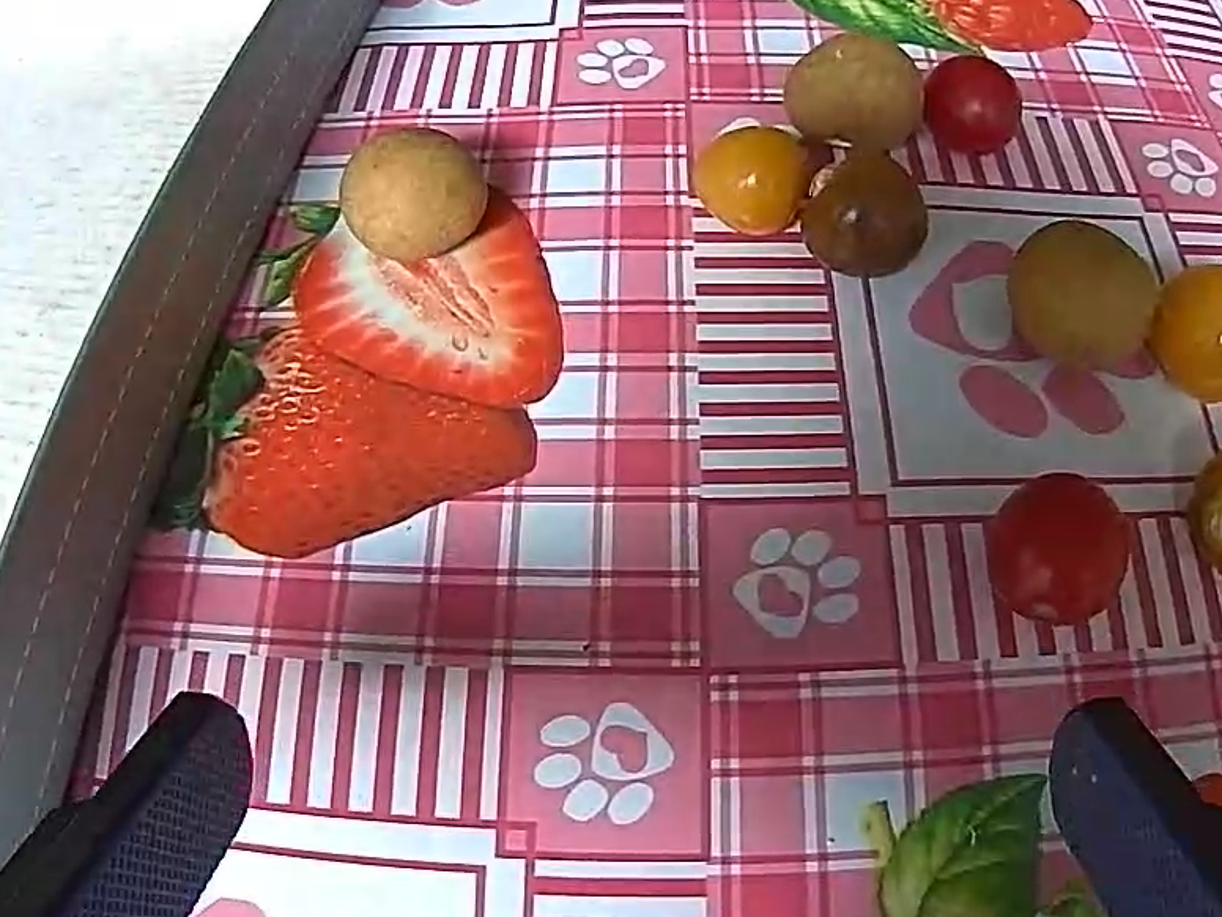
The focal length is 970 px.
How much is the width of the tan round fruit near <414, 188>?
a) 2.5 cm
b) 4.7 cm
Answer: a
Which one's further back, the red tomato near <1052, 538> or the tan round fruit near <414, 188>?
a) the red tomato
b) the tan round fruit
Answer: b
